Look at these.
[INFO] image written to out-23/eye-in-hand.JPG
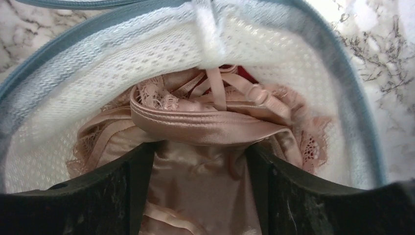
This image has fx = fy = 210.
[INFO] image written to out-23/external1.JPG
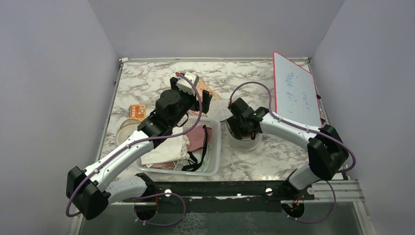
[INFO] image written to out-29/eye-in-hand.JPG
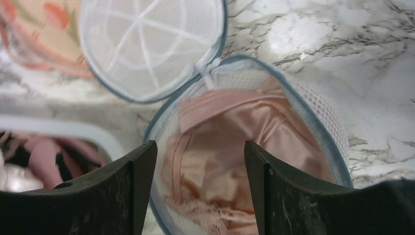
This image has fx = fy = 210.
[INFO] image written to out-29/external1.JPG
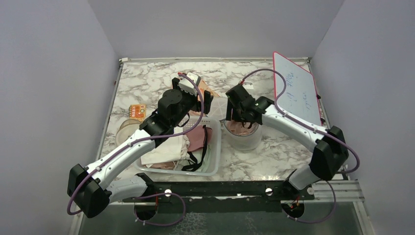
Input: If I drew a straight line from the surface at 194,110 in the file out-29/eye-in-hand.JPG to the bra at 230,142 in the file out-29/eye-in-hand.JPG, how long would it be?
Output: approximately 3.9cm
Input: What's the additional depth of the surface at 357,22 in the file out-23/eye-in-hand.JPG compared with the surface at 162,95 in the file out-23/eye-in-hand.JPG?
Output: approximately 6.6cm
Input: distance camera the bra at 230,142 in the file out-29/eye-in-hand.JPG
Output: approximately 17.6cm
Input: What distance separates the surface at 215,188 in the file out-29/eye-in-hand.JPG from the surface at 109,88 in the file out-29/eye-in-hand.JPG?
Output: approximately 15.2cm
